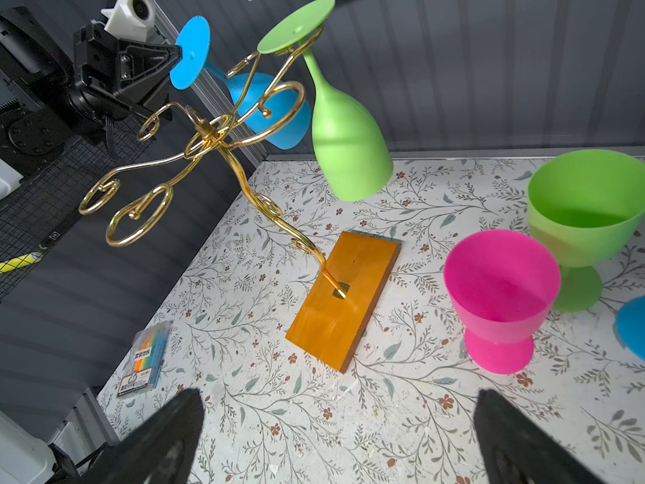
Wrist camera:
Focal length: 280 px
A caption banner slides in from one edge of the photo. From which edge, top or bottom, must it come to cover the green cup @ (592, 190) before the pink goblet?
Top
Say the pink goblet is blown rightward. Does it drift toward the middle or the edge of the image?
The edge
